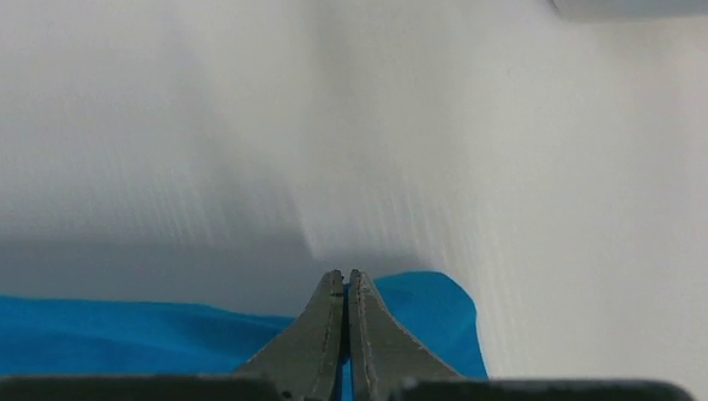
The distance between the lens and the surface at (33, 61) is 16.7 cm.
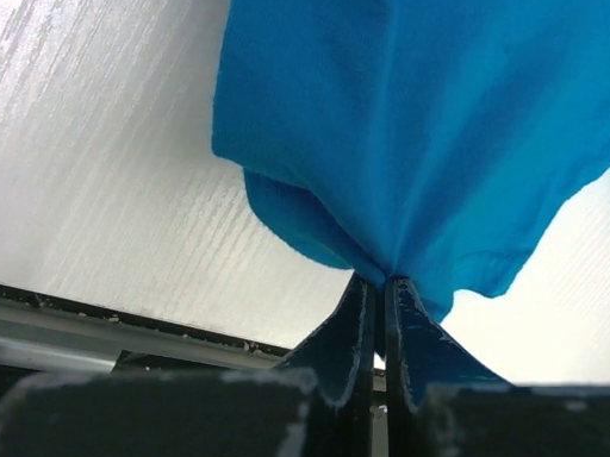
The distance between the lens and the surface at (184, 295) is 19.2 cm.
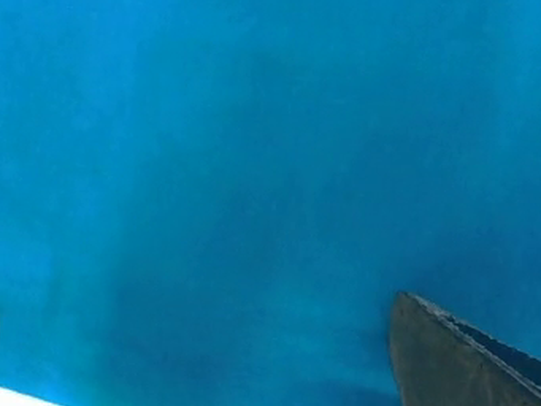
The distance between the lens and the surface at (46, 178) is 16.5 cm.
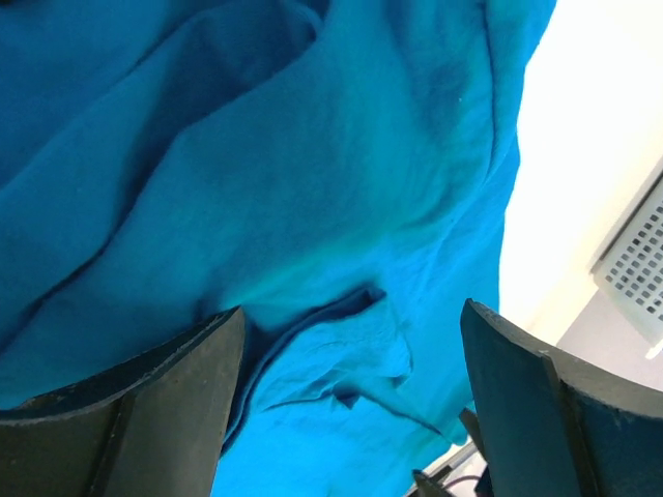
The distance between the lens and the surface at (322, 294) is 16.8 cm.
